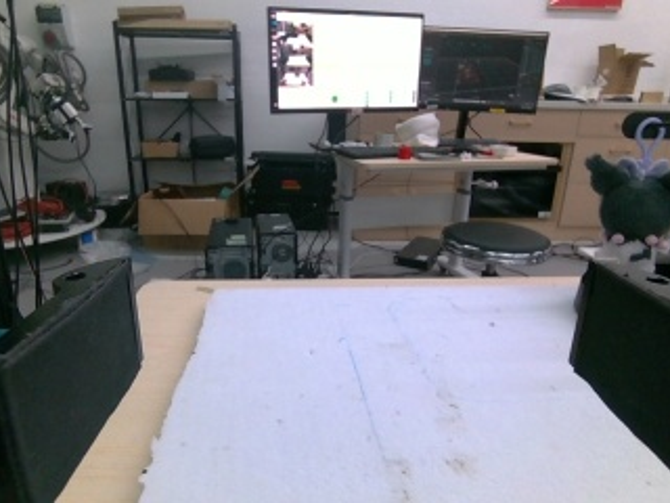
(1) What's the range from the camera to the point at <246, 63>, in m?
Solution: Maybe 2.90 m.
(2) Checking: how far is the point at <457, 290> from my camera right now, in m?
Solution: 0.52 m.
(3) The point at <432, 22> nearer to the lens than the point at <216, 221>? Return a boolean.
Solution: False
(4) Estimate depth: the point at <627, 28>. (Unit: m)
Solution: About 3.09 m from the camera.
